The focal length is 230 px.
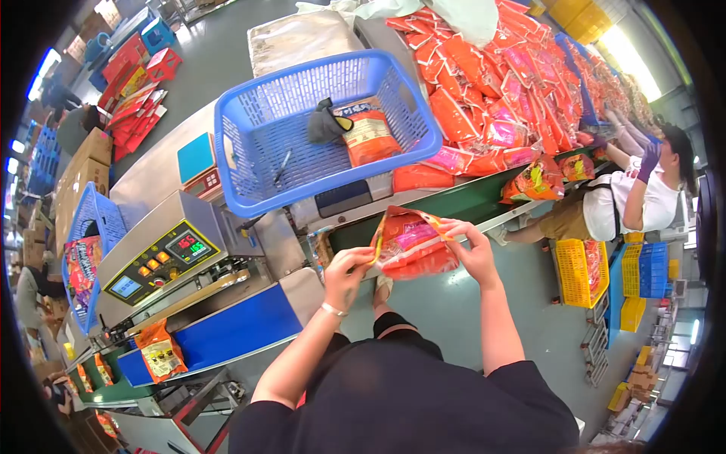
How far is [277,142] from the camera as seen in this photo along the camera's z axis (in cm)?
71.6

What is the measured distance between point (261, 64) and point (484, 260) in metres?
1.086

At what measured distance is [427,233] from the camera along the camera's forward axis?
480mm

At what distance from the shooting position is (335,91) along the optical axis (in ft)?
2.294

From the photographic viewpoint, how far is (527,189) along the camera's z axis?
59.7cm

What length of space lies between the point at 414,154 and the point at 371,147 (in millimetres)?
172

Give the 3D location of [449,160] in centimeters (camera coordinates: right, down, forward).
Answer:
(27.3, -21.5, 66.1)

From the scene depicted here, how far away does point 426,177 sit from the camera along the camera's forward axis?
69.6cm

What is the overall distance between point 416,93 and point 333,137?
29.0cm

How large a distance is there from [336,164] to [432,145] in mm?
315

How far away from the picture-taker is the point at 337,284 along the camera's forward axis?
39.8 cm

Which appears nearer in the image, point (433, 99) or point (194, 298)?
point (194, 298)

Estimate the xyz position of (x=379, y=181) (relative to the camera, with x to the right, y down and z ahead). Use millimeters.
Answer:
(58, -155, 741)

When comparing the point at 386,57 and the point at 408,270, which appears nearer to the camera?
the point at 408,270

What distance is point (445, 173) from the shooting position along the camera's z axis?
0.699m

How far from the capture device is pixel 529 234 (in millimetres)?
1286

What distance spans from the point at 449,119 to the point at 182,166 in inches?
35.43

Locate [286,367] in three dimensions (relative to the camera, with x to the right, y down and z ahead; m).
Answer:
(-0.132, 0.243, 0.343)

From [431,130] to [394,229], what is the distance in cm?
29.1

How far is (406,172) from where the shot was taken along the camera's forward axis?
2.373 feet
